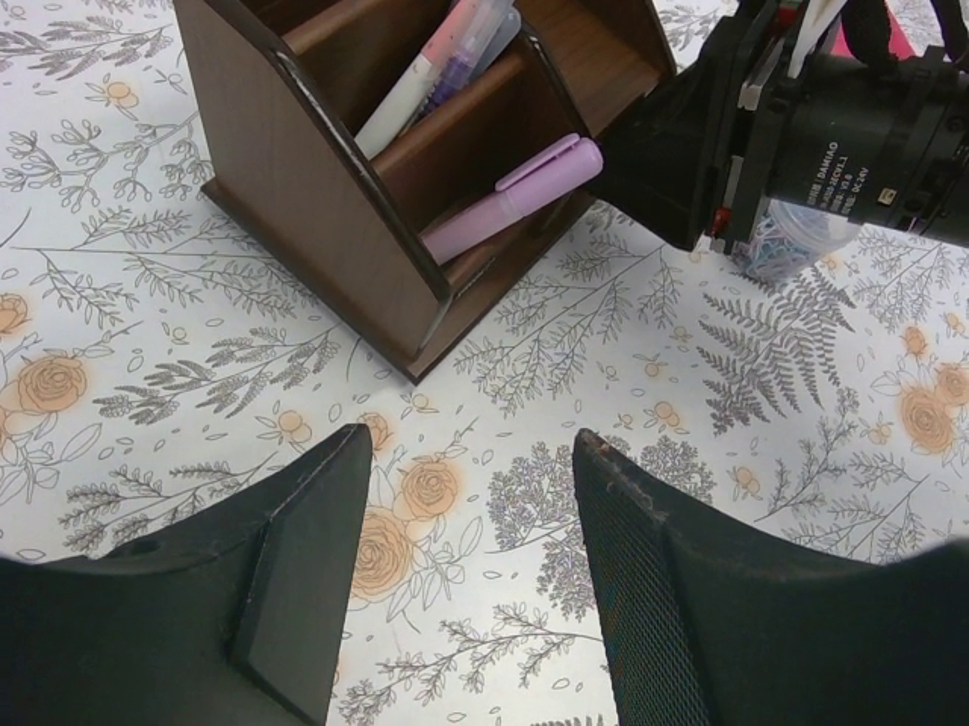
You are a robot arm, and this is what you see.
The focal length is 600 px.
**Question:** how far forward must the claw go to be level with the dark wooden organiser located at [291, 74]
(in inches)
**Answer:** 4.2 in forward.

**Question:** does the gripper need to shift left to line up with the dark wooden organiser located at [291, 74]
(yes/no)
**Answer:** yes

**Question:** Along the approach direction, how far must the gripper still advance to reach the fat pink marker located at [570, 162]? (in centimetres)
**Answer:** Approx. 14.0 cm.

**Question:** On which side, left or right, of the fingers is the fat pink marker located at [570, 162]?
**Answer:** Looks like right.

